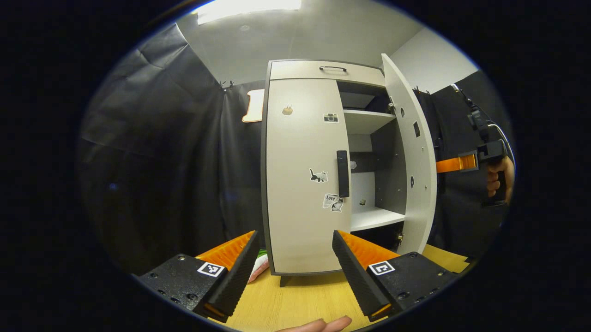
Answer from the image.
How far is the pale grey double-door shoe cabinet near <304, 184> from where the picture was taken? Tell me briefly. Measured from the camera, the pale grey double-door shoe cabinet near <304, 184> is 16.1 inches away.
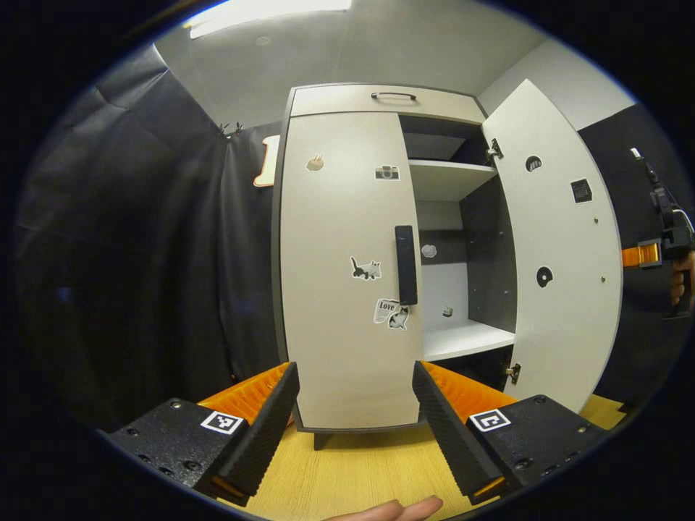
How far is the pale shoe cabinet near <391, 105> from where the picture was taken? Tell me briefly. Measured from the camera, the pale shoe cabinet near <391, 105> is 16.8 inches away.
